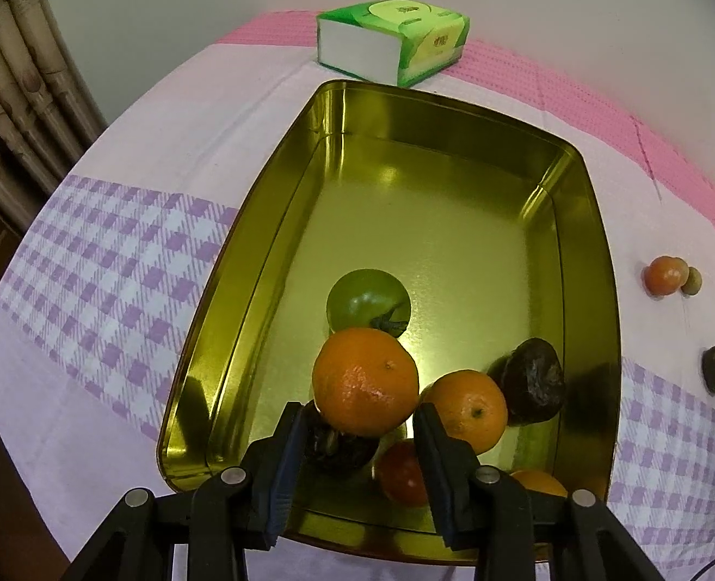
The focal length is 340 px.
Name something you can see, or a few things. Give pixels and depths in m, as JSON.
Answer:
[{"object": "green tissue pack", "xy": [393, 41], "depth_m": 0.222}, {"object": "orange", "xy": [366, 381], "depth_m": 0.107}, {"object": "red tomato", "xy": [401, 474], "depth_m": 0.114}, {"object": "gold tin tray", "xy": [249, 261], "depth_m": 0.154}, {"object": "dark wrinkled fruit", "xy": [532, 381], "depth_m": 0.129}, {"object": "green fruit", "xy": [366, 299], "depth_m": 0.139}]

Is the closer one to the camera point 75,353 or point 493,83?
point 75,353

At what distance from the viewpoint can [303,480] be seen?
132 mm

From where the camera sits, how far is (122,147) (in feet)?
0.77

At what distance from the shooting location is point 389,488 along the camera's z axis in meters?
0.11

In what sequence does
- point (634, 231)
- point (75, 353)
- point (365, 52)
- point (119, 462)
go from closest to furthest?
1. point (119, 462)
2. point (75, 353)
3. point (634, 231)
4. point (365, 52)

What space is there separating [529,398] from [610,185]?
24.7 centimetres

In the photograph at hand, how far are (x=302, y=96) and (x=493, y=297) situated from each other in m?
0.23

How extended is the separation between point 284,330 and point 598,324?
16.0 cm

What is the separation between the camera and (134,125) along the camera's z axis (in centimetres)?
25.0

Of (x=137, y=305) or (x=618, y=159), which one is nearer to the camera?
(x=137, y=305)

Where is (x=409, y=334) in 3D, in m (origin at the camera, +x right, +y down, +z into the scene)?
(0.026, 0.022, 0.166)

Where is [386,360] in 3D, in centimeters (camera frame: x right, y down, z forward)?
(1.0, 2.4, 11.2)

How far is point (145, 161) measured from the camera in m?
0.22

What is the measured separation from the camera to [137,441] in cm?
13.4

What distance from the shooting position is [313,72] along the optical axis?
28.0 cm

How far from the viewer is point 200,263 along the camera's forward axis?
179 mm

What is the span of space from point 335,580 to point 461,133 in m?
0.27
